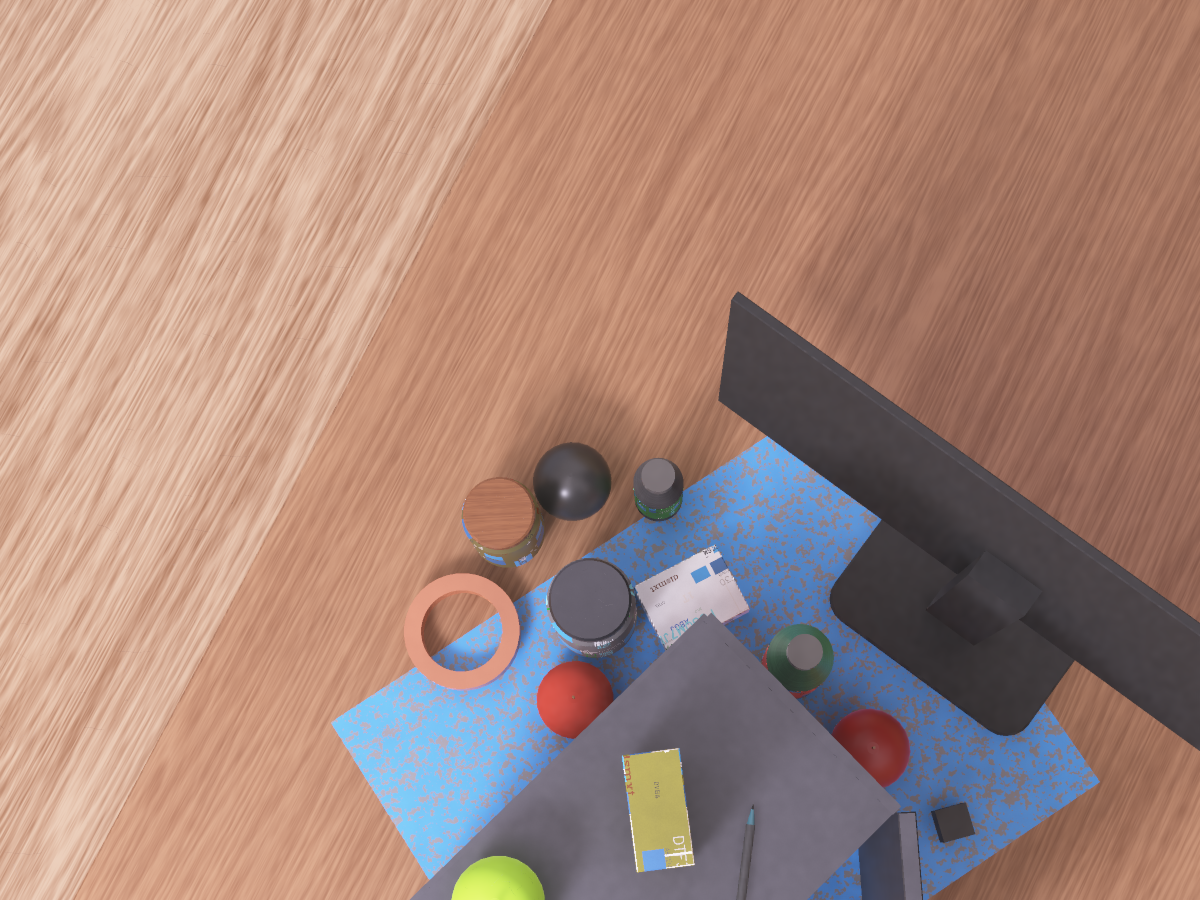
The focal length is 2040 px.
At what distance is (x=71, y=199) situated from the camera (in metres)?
2.714

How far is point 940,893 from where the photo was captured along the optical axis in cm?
186.9

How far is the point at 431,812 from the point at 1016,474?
63.5 centimetres

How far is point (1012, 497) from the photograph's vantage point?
1.459 m

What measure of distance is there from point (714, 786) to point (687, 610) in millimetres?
357

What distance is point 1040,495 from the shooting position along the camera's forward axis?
1933mm

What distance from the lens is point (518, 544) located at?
182.8cm

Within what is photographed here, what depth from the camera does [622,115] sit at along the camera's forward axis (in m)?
2.014

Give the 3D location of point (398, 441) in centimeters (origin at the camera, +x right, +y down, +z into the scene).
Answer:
(-19.3, -0.8, 196.1)

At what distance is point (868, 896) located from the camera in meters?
1.806

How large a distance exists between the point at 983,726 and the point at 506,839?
0.548m

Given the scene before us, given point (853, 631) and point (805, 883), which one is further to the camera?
point (853, 631)

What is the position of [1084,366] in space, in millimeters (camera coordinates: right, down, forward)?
(464, -80, 1954)

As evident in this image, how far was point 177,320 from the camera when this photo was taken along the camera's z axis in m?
2.680

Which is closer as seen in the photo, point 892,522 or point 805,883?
point 805,883

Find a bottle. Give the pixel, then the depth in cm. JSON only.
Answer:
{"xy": [799, 658], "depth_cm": 172.6}

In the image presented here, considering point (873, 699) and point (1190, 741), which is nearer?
point (1190, 741)

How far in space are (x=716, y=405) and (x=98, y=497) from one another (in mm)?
1026

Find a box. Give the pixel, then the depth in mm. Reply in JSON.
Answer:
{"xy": [658, 810], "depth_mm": 1390}
